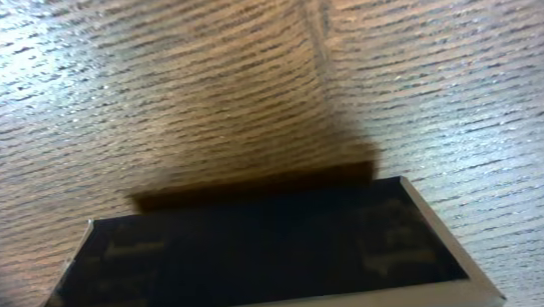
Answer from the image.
distance camera the point at (104, 34)
7 cm

Depth of the point at (242, 44) from the viewer?
7 cm

How far does the camera sit from the point at (111, 124)?
8 cm

Quick check: how far is the point at (242, 44) from the point at (104, 34)?
3 cm

Depth of the point at (403, 206) from the viewer?
8 cm

